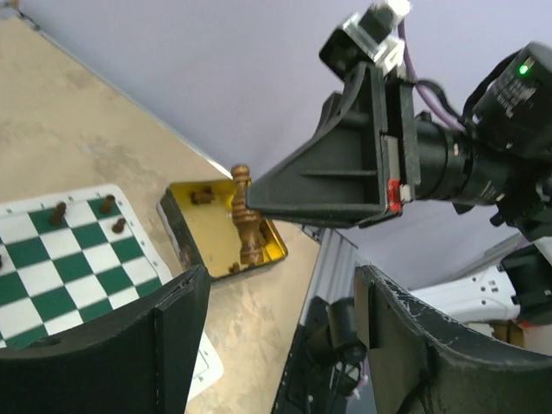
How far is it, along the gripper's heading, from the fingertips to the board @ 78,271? 18.1 cm.
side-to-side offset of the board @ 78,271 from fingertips Left by 28.6 cm.
